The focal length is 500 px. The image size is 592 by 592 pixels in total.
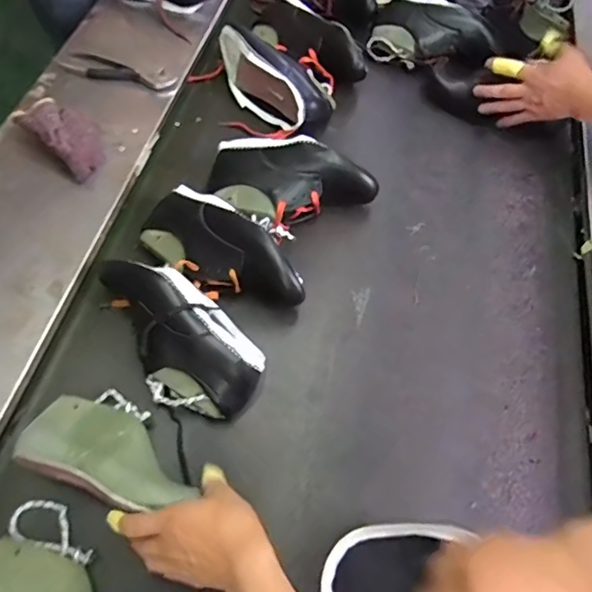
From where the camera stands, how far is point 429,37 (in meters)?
0.91

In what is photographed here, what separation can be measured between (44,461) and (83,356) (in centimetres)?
14.6

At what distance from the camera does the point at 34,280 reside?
0.63m

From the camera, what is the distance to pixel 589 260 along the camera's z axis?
72.4cm

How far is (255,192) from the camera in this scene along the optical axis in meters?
0.72

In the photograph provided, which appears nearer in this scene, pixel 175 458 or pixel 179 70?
pixel 175 458

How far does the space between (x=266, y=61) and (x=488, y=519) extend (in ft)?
2.39

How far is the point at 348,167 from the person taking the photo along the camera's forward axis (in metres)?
0.72

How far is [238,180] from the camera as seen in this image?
72.8 centimetres

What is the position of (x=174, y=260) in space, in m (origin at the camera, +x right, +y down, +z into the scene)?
(-0.162, -0.047, 0.661)

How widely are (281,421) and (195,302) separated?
180mm

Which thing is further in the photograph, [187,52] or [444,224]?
[187,52]

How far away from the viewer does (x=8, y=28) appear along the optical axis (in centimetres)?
184.9

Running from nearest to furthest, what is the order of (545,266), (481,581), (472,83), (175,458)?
(481,581) < (175,458) < (545,266) < (472,83)

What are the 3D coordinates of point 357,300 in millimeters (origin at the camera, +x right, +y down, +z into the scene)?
(86, 7, 694)

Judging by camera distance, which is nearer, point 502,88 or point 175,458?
point 175,458

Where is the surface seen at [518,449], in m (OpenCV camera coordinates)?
(0.275, 0.190, 0.614)

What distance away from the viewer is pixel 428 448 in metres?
0.61

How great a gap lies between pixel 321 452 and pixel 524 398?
27.4 centimetres

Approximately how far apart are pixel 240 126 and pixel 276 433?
20.22 inches

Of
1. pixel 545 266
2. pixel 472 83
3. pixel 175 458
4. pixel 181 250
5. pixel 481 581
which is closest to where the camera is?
pixel 481 581

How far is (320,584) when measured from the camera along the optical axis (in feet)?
1.71

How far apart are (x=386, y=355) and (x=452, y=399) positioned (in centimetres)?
10.0
